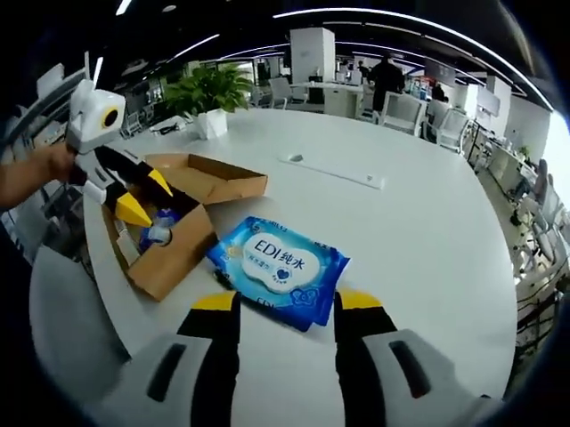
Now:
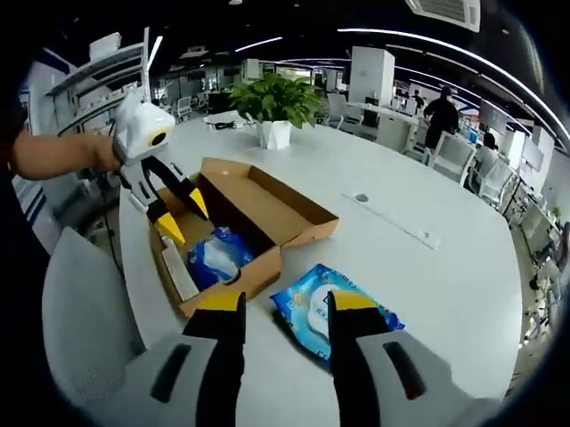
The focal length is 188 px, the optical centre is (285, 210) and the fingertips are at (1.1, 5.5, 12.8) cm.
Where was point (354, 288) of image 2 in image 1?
[286, 232]
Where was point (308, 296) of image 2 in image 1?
[241, 247]
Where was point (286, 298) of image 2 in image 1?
[219, 252]
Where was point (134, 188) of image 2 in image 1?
[89, 174]
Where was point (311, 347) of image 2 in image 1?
[250, 294]
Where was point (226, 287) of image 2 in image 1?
[163, 249]
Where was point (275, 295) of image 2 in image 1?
[209, 252]
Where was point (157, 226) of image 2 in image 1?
[117, 211]
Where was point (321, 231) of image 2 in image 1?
[247, 189]
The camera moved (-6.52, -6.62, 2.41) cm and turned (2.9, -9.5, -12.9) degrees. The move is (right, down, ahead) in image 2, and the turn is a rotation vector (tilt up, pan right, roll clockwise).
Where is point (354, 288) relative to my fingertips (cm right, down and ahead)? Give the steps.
Match in image 1: (286, 232)
Lens distortion: too large to triangulate
Estimated depth ≈ 25.0 cm
Right of the camera ≈ 10.3 cm
Down from the camera ≈ 11.7 cm
From the fingertips = (right, down, depth) - fingertips = (10.3, 11.7, 25.0) - (1.1, 5.5, 12.8) = (9.2, 6.2, 12.2) cm
Between the fingers? no
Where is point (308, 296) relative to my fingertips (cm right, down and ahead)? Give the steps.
Match in image 1: (241, 247)
Lens distortion: too large to triangulate
Estimated depth ≈ 24.7 cm
Right of the camera ≈ 3.2 cm
Down from the camera ≈ 12.3 cm
From the fingertips = (right, down, depth) - fingertips = (3.2, 12.3, 24.7) - (1.1, 5.5, 12.8) = (2.1, 6.8, 11.9) cm
Between the fingers? no
